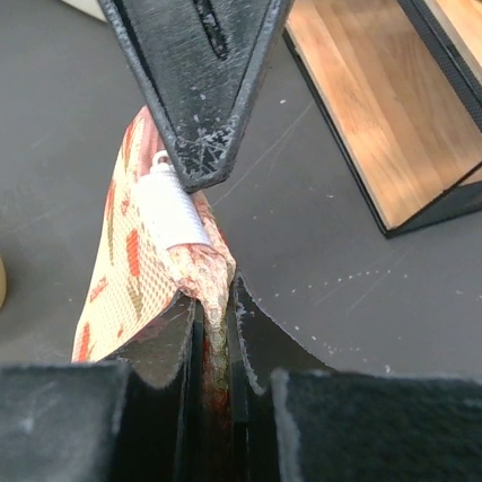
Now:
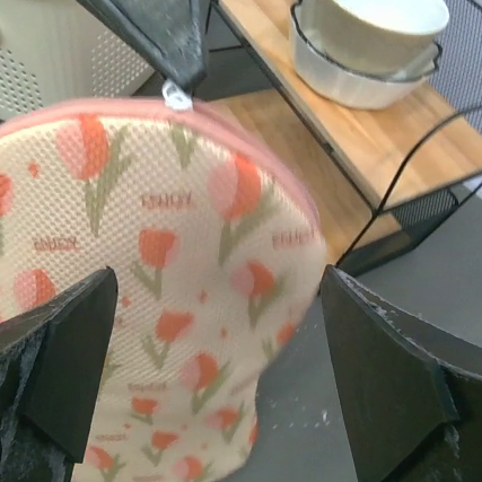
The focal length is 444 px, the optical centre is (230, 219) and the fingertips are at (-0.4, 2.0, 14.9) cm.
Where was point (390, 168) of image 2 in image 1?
out of view
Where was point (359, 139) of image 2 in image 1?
out of view
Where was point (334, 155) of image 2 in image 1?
[458, 62]
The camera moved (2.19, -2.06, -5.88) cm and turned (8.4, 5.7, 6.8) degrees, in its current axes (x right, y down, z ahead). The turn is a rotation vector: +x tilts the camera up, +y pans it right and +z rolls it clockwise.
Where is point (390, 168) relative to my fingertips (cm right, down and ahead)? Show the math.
Match in image 1: out of view, so can't triangulate
Depth ≈ 36.2 cm
Right of the camera = (x - centre x) * depth / focal length = (390 - 230) * 36.2 / 444 = 13.0 cm
Down from the camera = (y - centre y) * depth / focal length = (168 - 219) * 36.2 / 444 = -4.2 cm
Offset = (right, down, depth) - fingertips = (13.0, -4.2, 36.2) - (-0.4, 2.0, 14.9) = (13.4, -6.2, 21.3) cm
Between the fingers? no
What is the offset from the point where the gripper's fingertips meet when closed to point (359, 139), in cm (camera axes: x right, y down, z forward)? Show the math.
Match in image 1: out of view, so can't triangulate
Depth ≈ 37.6 cm
Right of the camera = (x - centre x) * depth / focal length = (359 - 230) * 37.6 / 444 = 10.9 cm
Down from the camera = (y - centre y) * depth / focal length = (139 - 219) * 37.6 / 444 = -6.8 cm
Offset = (right, down, depth) - fingertips = (10.9, -6.8, 37.6) - (-0.4, 2.0, 14.9) = (11.3, -8.8, 22.7) cm
Between the fingers? no
